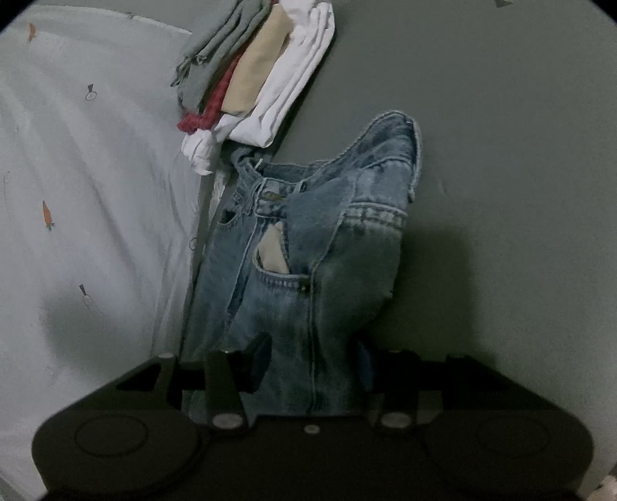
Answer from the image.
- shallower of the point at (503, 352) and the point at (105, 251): point at (503, 352)
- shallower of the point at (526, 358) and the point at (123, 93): point at (526, 358)
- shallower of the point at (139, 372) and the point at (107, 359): point at (139, 372)
